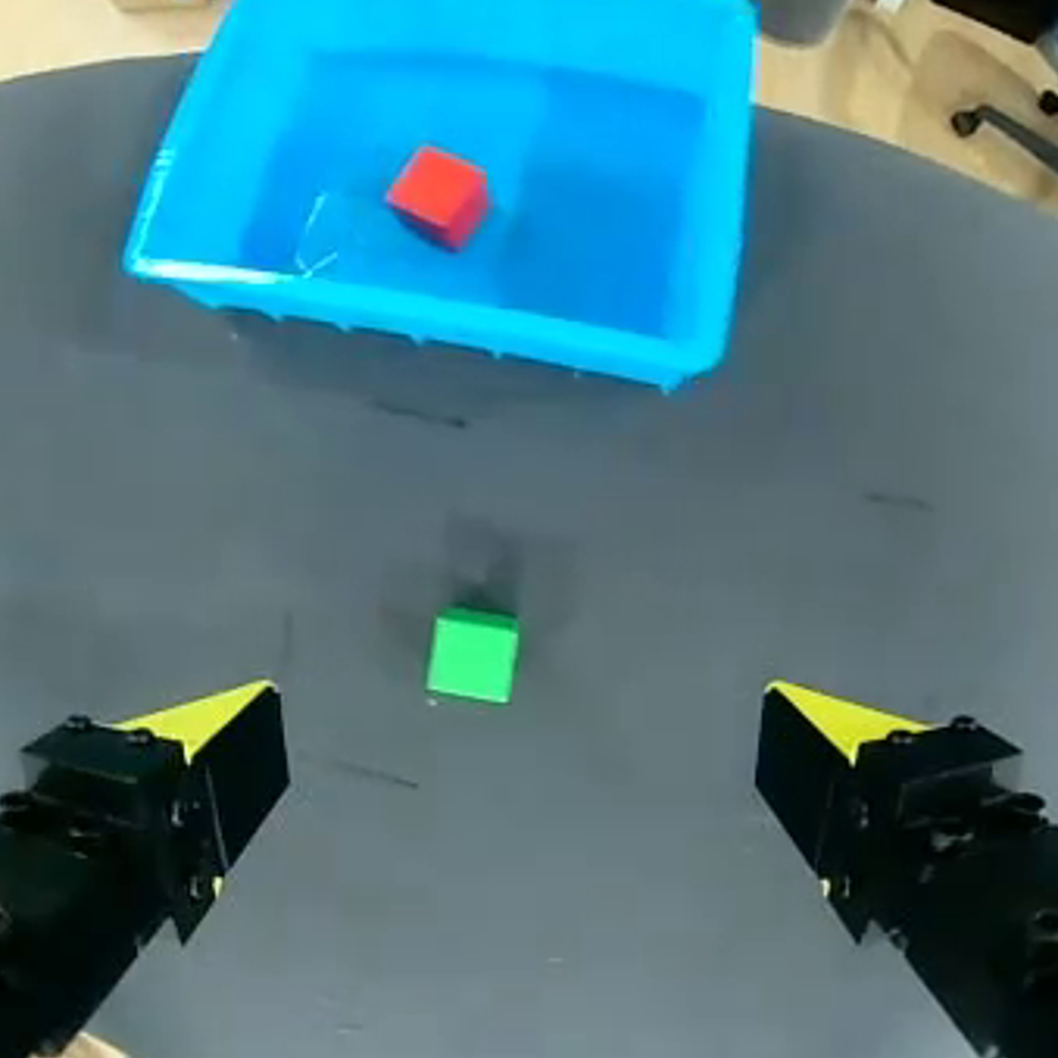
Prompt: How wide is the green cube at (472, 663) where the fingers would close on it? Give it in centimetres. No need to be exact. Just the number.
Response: 3

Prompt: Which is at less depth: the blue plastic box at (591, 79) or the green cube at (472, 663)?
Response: green cube

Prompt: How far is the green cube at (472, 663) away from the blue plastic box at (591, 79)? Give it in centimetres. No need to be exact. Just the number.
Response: 27

